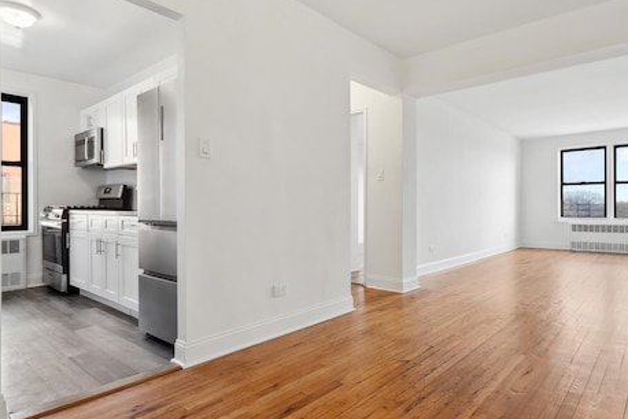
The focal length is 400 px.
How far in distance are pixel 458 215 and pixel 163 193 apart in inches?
211

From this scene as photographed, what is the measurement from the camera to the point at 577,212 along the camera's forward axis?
29.3ft

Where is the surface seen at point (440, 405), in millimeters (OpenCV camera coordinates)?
(634, 977, 1965)

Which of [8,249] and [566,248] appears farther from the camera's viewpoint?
[566,248]

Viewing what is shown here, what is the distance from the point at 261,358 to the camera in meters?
2.68

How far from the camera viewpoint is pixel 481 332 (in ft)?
10.1

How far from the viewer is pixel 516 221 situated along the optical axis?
9474mm

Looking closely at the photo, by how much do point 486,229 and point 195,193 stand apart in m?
6.71

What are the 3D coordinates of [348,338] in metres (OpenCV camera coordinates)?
(0.27, 0.97, 3.01)

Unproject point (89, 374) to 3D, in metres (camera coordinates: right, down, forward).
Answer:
(-1.35, 1.00, 2.55)

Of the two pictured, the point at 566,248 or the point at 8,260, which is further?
the point at 566,248

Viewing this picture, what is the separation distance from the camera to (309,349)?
9.20ft

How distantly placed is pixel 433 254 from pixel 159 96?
4555 millimetres

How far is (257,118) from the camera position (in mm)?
2990

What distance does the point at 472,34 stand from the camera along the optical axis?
149 inches

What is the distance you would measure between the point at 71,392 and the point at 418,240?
4.56 metres

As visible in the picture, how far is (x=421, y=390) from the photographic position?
213 cm

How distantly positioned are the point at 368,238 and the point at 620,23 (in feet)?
10.2

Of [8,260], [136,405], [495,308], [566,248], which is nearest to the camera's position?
[136,405]

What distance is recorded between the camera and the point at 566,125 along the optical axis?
7863 millimetres

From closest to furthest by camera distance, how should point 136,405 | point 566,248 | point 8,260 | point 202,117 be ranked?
1. point 136,405
2. point 202,117
3. point 8,260
4. point 566,248

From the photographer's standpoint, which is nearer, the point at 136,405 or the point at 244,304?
the point at 136,405

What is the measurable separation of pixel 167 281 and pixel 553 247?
911 centimetres
